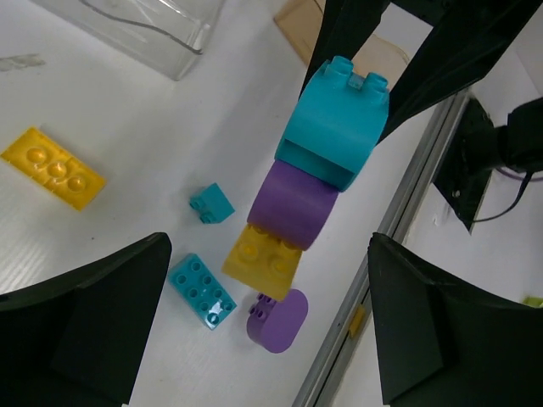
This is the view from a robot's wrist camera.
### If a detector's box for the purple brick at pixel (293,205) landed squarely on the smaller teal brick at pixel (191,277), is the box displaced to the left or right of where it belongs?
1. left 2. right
1

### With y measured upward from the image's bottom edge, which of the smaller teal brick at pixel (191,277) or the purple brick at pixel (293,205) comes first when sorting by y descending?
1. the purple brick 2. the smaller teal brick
1

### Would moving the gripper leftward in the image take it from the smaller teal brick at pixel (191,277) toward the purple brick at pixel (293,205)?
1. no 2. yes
1

